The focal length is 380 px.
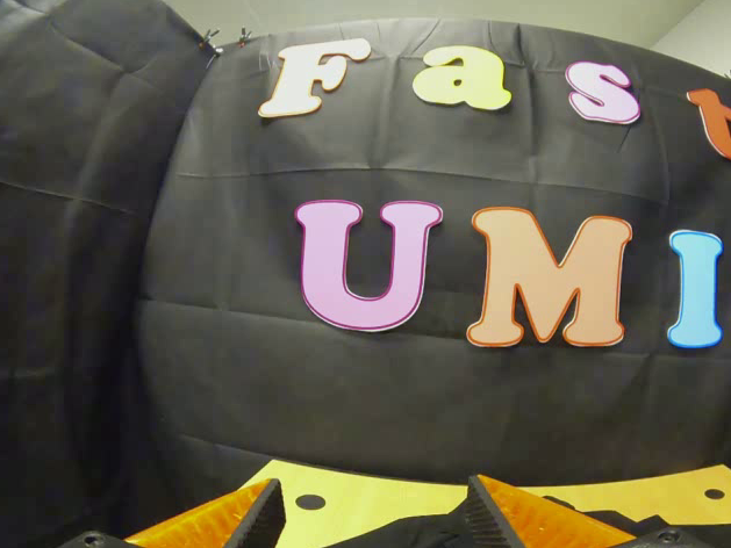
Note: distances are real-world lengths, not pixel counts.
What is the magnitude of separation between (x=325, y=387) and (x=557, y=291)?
0.508 meters

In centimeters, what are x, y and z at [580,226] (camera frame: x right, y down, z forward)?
(43.7, -11.9, 65.8)

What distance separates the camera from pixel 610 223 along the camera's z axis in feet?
2.117

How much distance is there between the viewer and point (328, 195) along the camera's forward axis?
768 millimetres

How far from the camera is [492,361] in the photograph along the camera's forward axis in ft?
2.164

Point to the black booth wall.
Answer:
(20, 267)

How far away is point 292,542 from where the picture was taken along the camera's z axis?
37.4cm

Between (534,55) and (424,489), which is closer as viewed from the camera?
(424,489)

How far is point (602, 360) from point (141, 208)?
1111 millimetres

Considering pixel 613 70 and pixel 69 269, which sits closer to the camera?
pixel 69 269

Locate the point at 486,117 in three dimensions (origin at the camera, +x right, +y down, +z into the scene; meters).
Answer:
(0.272, -0.417, 0.748)

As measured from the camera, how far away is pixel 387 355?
2.280 feet

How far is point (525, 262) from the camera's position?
0.664m

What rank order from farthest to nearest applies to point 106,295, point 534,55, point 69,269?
point 534,55 > point 106,295 > point 69,269

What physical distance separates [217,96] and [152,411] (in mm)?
975

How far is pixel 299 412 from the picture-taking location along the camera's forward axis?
69.6cm

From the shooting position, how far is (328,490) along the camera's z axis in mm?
538

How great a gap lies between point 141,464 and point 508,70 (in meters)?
1.462

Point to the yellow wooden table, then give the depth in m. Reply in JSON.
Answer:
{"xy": [345, 494], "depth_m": 0.531}
